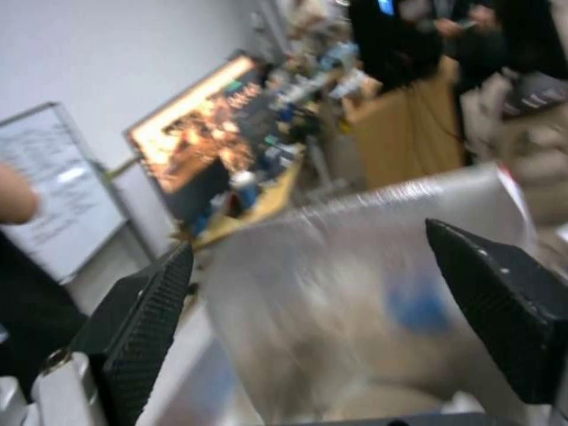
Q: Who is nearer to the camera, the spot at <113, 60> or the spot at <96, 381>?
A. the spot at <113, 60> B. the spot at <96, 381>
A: B
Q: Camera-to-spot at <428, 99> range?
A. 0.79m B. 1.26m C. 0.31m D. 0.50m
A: B
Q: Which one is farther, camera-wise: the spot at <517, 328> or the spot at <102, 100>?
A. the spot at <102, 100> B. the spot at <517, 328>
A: A
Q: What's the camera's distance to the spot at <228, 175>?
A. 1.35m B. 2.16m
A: A
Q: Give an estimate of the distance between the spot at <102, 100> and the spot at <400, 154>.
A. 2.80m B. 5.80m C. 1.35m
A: A
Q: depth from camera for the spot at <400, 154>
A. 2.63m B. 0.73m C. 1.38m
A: C
